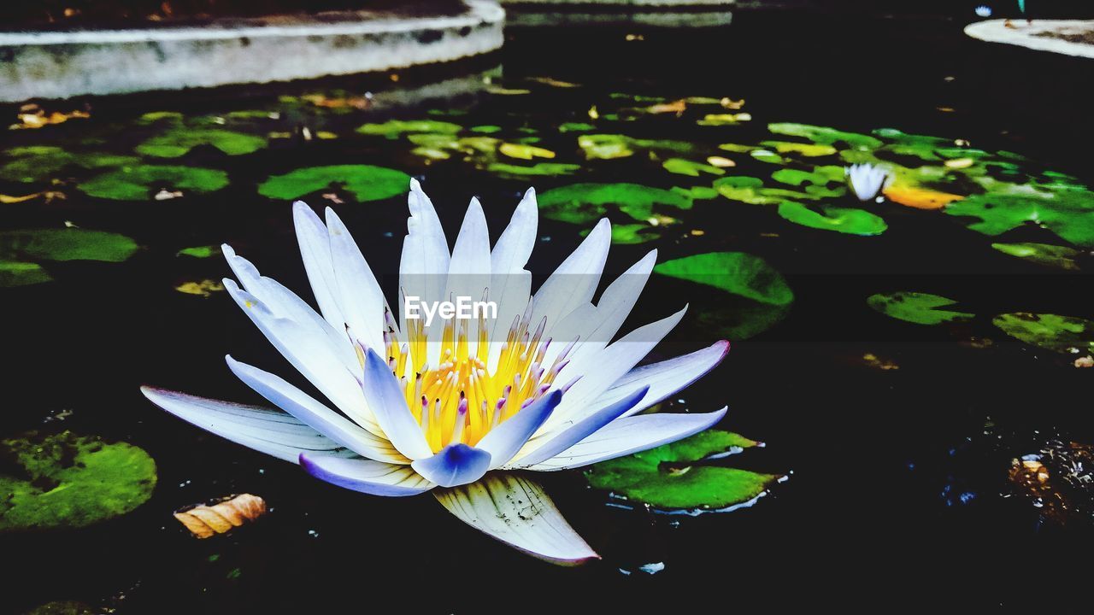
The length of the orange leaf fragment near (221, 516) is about 19 mm.
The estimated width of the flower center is 38 mm.
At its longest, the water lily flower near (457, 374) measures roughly 131 mm.
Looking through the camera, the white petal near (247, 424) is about 190 mm away.
